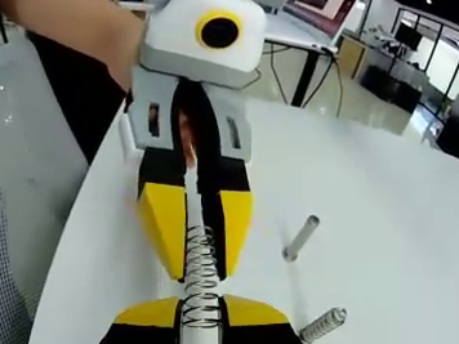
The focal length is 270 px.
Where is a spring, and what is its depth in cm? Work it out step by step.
Pixel: (201, 307)
Edge pixels: (185, 277), (217, 277)
Size in the image = 217 − 185 = 32 px
True size ≈ 1.5 cm
Distance = focal length × true size ÷ size in the image = 270 × 1.5 ÷ 32 = 12.7 cm
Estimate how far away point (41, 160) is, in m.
0.25
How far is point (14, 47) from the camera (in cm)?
19.7
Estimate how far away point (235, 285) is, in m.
0.23
